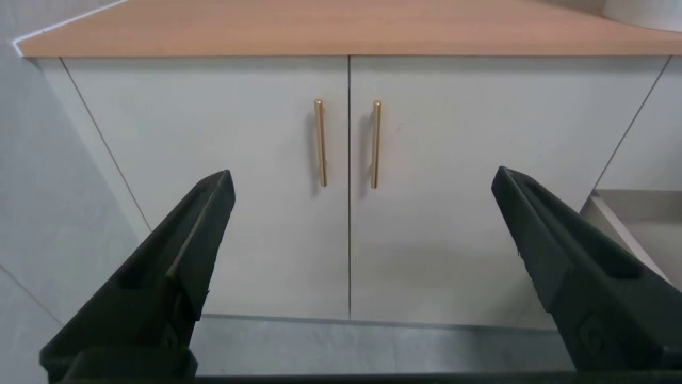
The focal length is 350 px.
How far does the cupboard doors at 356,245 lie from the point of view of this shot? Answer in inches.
That's 28.7 in.

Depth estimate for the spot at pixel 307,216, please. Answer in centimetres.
About 67.4 cm.

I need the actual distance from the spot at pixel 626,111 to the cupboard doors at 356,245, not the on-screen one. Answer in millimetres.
roughly 496 mm

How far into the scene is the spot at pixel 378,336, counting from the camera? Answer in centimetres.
The camera is 99.3 cm from the spot at pixel 378,336.

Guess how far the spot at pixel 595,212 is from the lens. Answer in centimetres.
61.5 cm or so.

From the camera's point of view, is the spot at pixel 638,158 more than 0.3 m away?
Yes

